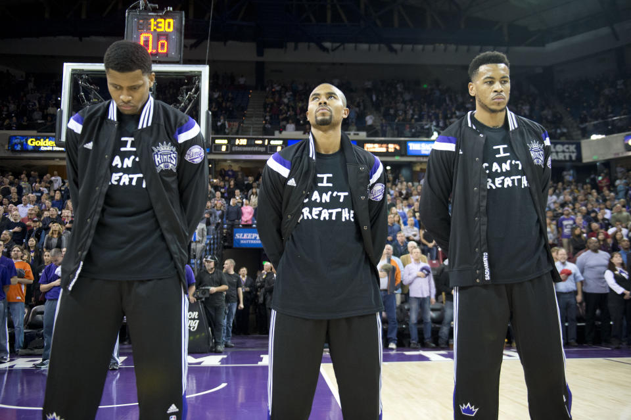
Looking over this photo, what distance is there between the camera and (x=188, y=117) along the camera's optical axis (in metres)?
2.75

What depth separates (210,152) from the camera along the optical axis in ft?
72.8

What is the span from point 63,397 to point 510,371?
6313mm

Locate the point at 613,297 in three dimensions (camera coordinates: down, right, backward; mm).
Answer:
(1714, 5846, -9938)

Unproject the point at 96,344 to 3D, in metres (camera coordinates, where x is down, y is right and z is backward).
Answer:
(0.61, -0.99, -2.29)

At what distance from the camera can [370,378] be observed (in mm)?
2535

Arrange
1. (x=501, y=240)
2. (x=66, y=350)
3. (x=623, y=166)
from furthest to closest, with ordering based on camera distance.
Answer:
(x=623, y=166)
(x=501, y=240)
(x=66, y=350)

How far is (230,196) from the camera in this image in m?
19.8

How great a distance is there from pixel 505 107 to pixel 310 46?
28.0 metres

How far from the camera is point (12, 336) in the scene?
9.78 meters

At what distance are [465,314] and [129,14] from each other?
8108 mm

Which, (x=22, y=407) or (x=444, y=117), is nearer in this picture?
(x=22, y=407)

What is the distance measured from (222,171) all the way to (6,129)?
399 inches

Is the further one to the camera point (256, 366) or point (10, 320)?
point (10, 320)

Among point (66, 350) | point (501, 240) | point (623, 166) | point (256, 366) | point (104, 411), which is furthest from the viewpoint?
point (623, 166)

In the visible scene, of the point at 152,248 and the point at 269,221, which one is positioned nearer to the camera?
the point at 152,248

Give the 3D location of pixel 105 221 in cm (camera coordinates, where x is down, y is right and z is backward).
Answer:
(5, -99, -239)

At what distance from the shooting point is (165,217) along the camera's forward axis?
2.41 metres

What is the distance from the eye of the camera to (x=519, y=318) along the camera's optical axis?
104 inches

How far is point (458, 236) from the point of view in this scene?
284 cm

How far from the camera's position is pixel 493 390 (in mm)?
2604

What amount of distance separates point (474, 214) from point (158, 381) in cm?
183

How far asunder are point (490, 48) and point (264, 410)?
2877cm
